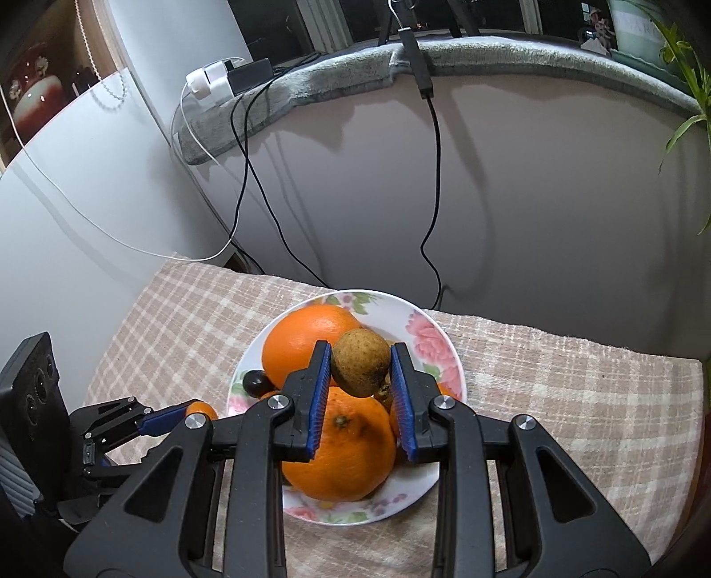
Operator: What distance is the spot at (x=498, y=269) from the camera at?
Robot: The depth is 34.6 cm.
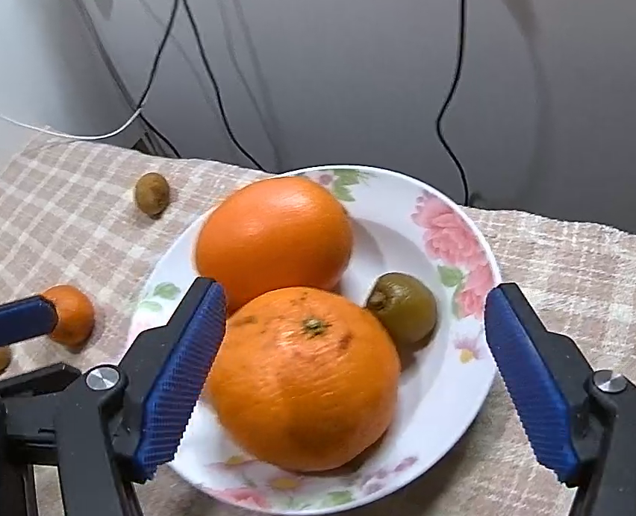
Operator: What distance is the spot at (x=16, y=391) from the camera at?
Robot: The depth is 12.8 cm.
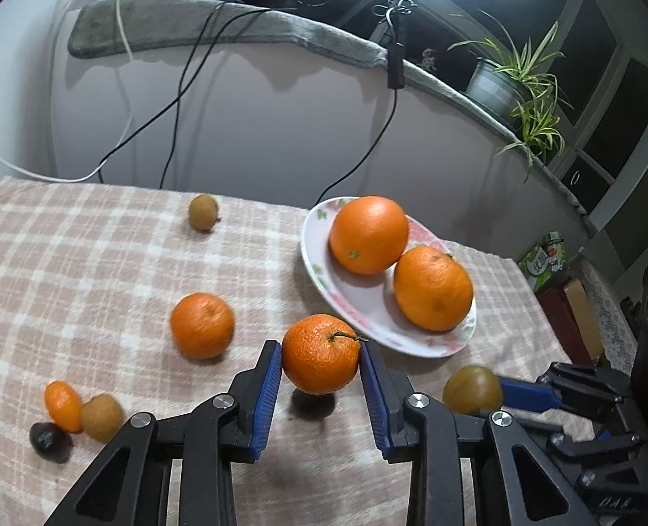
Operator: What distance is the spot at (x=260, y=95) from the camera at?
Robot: The depth is 32.1 cm.
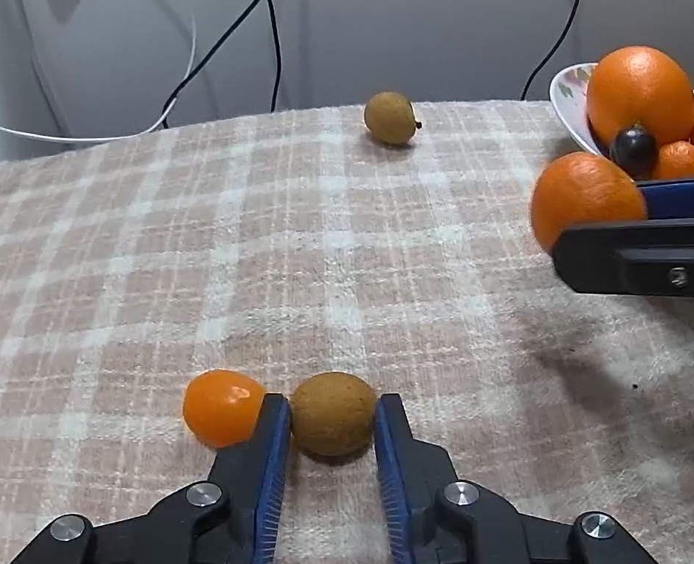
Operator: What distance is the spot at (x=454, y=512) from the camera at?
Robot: The depth is 7.3 cm.
